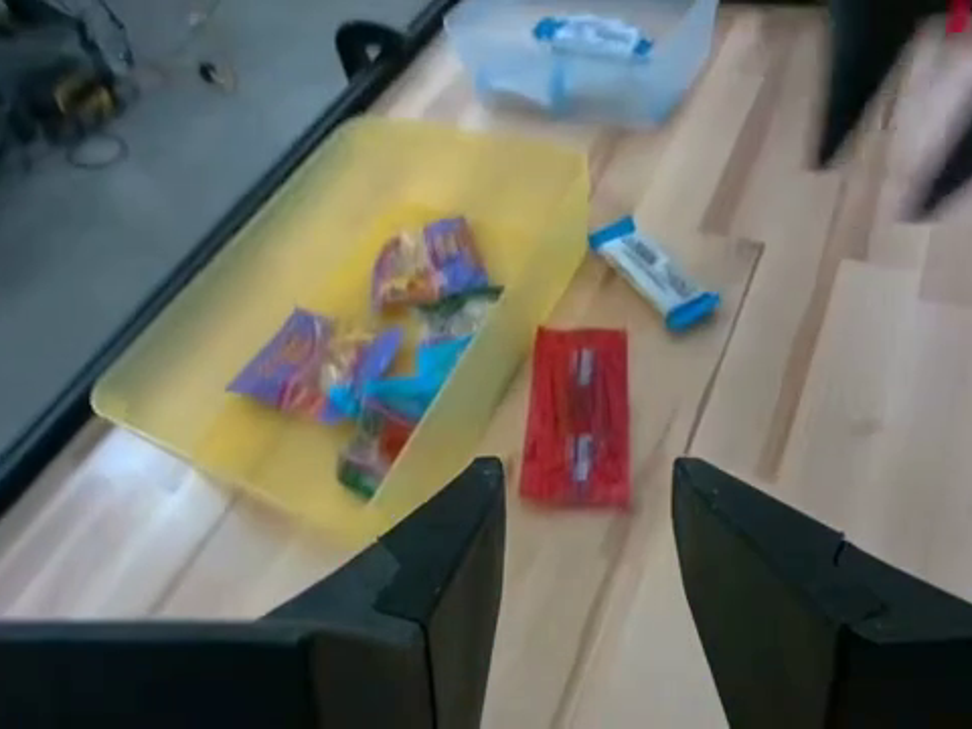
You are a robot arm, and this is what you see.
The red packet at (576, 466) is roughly 53 mm across.
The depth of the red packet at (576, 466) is 331 mm.
